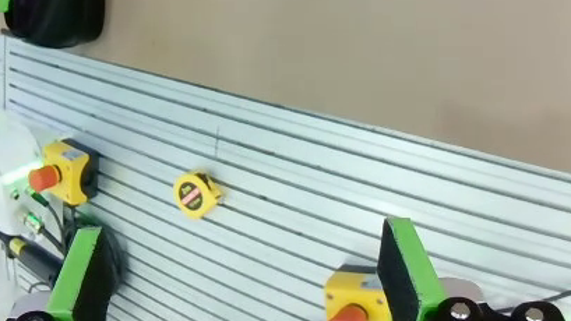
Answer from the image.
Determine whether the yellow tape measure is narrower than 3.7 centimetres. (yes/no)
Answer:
No.
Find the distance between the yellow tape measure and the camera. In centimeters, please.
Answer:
Approximately 64.9 centimetres.
